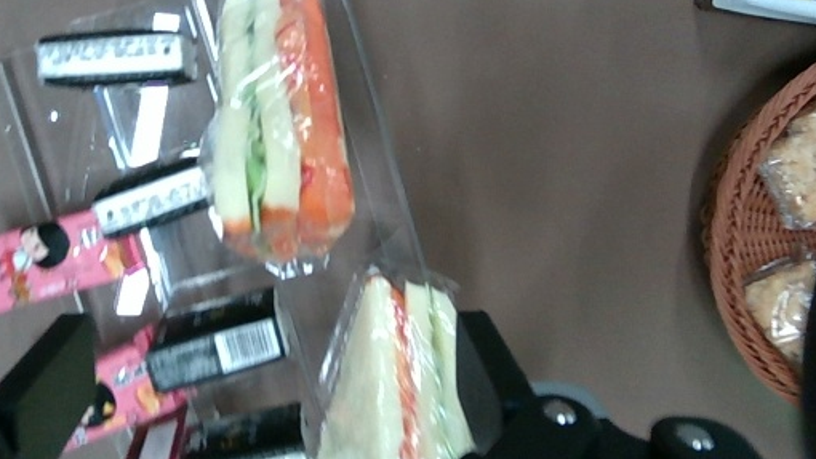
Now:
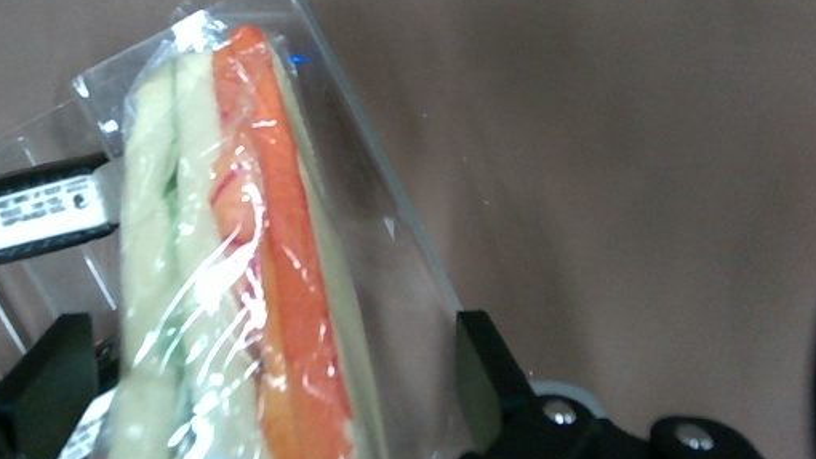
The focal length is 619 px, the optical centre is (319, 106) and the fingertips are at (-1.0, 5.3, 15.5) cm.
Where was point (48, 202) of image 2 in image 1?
[147, 47]
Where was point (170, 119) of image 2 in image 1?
out of view
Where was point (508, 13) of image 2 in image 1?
[460, 6]
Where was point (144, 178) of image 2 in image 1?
[234, 24]
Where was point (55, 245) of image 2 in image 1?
[144, 77]
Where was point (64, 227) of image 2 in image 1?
[154, 66]
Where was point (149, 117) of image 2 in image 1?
out of view
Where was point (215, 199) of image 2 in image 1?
[277, 36]
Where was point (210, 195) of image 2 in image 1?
[274, 35]
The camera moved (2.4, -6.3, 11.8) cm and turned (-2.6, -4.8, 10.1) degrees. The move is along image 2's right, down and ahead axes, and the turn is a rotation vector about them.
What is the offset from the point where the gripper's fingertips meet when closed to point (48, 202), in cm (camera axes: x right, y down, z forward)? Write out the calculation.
Same point in image 1: (147, 47)
Lens distortion: small
Without the rotation = (147, 47) rotated by (2.6, 4.8, -10.1) degrees = (191, 46)
Parallax in y = 46 - 202 = -156 px
Pixels from centre = 46 - 106 = -60 px
Depth = (focal length × move down - pixels from centre × move ahead) / parallax = (619 × (-6.3) - (-60) × 11.8) / (-156) = (-3899.7 - (-708)) / (-156) = -3191.7 / (-156) = 20.5 cm
Right of the camera = (x - centre x) × depth / focal length = (48 - 319) × 20.5 / 619 = -9.0 cm
Down from the camera = (y - centre y) × depth / focal length = (202 - 106) × 20.5 / 619 = 3.2 cm
From the fingertips = (right, down, depth) - fingertips = (-9.0, 3.2, 20.5) - (-1.0, 5.3, 15.5) = (-8.0, -2.1, 5.0) cm
Between the fingers? no
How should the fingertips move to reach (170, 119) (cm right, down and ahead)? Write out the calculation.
Same point in image 1: out of view, so can't triangulate
Depth by eye ≈ 17.0 cm
Right of the camera = (x - centre x) × depth / focal length = (170 - 319) × 17.0 / 619 = -4.1 cm
Down from the camera = (y - centre y) × depth / focal length = (119 - 106) × 17.0 / 619 = 0.4 cm
From the fingertips = (right, down, depth) - fingertips = (-4.1, 0.4, 17.0) - (-1.0, 5.3, 15.5) = (-3.1, -4.9, 1.5) cm
Between the fingers? no
